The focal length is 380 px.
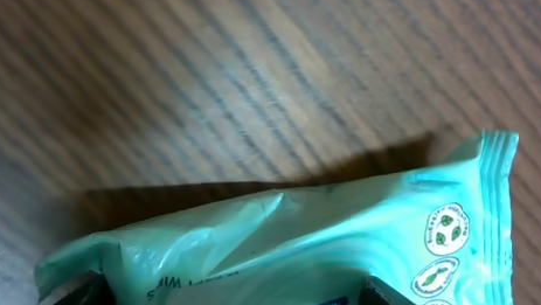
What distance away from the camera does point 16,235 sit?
0.089m

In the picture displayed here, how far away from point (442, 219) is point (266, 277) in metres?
0.051

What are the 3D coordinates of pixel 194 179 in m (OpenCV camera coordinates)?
(-0.021, 0.007, 0.102)

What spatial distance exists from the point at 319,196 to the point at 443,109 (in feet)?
0.178

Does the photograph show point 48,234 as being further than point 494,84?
No

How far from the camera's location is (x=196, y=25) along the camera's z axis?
0.095m

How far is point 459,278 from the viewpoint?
0.360 ft

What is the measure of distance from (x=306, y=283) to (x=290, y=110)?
0.151ft

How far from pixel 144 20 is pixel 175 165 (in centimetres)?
3.7

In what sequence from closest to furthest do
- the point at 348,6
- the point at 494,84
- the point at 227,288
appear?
the point at 227,288 → the point at 348,6 → the point at 494,84

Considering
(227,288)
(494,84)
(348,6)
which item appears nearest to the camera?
(227,288)

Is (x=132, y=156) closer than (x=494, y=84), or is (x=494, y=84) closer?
(x=132, y=156)

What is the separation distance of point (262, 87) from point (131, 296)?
61 millimetres

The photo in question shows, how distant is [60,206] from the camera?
9.2 centimetres

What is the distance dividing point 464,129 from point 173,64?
94 millimetres

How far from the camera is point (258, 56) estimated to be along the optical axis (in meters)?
0.102

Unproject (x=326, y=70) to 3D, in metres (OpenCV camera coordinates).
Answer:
(0.015, -0.023, 0.109)

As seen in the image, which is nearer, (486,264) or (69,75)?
(69,75)

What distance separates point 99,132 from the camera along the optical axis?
92 millimetres

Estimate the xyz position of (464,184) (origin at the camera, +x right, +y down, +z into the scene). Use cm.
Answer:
(5.2, 0.9, 10.7)

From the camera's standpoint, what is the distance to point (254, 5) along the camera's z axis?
0.099m

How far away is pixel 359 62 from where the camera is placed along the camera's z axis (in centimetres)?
11.2

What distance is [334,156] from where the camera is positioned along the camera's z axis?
11.4cm
